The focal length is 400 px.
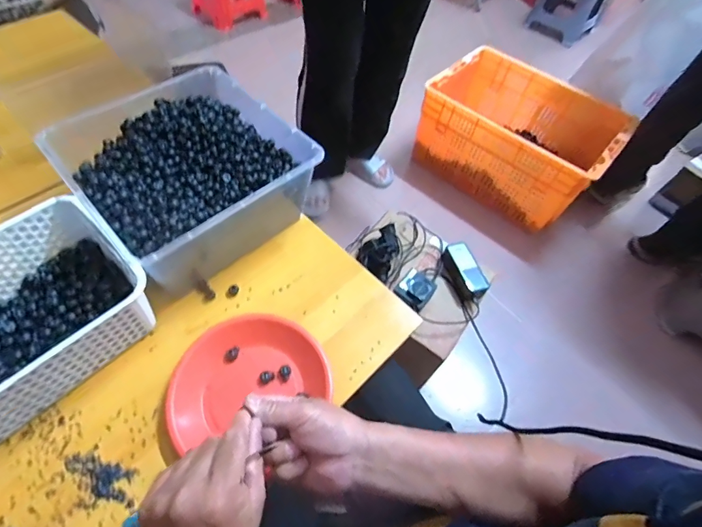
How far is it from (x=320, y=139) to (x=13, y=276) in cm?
94.7

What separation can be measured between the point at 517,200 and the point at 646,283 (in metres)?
0.540

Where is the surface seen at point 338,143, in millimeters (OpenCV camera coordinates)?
(-44, -401, 1291)

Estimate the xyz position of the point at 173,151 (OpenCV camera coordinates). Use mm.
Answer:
(-275, -173, 593)

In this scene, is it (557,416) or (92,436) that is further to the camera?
(557,416)

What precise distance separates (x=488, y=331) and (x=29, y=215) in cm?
114.4

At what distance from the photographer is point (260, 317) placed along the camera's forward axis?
1.844 feet

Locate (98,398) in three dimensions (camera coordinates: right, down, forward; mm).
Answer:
(-314, 165, 493)

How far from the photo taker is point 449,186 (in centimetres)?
147.7

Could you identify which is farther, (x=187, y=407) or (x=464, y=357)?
(x=464, y=357)

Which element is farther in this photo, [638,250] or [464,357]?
[638,250]

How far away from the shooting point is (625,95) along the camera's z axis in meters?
1.369

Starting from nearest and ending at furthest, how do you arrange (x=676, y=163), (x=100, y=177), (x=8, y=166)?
(x=100, y=177)
(x=8, y=166)
(x=676, y=163)

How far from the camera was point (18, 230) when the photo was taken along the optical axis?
49.4 centimetres

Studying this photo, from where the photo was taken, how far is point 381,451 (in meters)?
0.381

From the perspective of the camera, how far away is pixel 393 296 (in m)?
0.609

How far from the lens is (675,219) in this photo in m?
1.513

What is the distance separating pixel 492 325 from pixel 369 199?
1.843 ft

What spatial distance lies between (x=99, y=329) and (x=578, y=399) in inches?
46.48

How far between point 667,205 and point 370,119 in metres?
1.153

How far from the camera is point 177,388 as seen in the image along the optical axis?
0.492 m

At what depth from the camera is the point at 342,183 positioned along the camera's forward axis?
135.0cm

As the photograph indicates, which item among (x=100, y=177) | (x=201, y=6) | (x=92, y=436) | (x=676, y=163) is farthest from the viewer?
(x=201, y=6)
